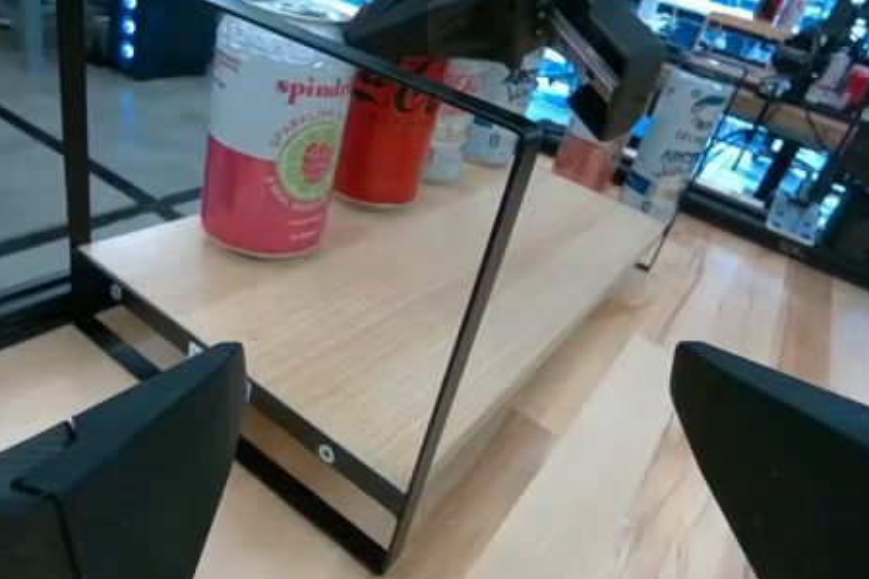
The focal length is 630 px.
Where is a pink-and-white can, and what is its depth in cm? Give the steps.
Location: (277, 136)
Edges: (208, 131), (340, 150)
Size in the image = √((340 − 208)² + (150 − 131)²) = 133 px
Physical size ≈ 6.4 cm
Depth = focal length × physical size ÷ size in the image = 630 × 6.4 ÷ 133 = 30.3 cm
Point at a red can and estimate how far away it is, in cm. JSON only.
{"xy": [395, 126], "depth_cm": 38.4}
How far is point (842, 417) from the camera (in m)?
0.07
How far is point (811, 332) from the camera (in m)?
0.54
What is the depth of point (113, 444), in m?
0.07
